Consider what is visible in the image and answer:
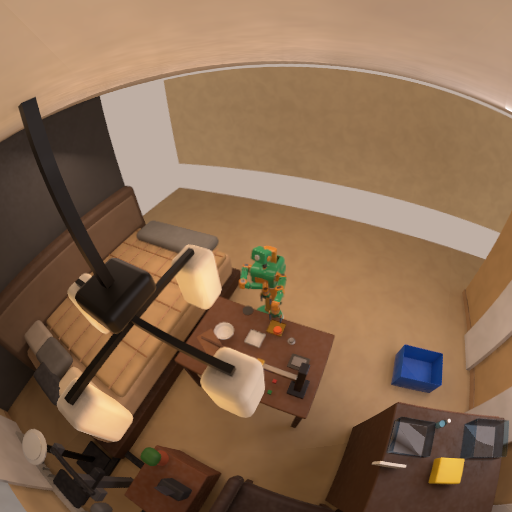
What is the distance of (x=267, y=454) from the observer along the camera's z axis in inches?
74.58

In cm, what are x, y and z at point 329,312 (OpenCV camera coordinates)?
(97.2, 74.7, 312.8)

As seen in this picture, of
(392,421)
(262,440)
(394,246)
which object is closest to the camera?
(392,421)

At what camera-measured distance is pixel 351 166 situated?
17.331 feet

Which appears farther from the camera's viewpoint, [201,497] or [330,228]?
[330,228]

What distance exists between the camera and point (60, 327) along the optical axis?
2.283m

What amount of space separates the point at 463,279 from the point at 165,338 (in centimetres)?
467.7

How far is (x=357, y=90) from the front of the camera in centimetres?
406.4

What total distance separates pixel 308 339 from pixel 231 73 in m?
5.960

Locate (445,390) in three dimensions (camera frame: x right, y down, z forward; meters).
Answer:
(2.297, 1.630, 2.071)

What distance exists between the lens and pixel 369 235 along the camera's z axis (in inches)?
167.50

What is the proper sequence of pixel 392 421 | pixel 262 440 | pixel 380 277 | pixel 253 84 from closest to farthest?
pixel 392 421, pixel 262 440, pixel 380 277, pixel 253 84

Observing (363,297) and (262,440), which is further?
(363,297)

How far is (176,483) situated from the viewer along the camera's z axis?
47.00 inches

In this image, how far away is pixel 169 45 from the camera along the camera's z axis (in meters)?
0.336

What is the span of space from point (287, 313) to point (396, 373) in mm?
1583

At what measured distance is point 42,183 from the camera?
2.191 meters

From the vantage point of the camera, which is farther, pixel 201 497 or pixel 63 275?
pixel 63 275

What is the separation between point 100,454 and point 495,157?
328.83 inches

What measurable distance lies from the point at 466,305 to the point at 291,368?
3151 mm

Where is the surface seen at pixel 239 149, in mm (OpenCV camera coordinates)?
(-445, -2875, 6270)

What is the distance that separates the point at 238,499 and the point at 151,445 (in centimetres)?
119.0

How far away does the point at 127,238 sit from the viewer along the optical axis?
3490 mm
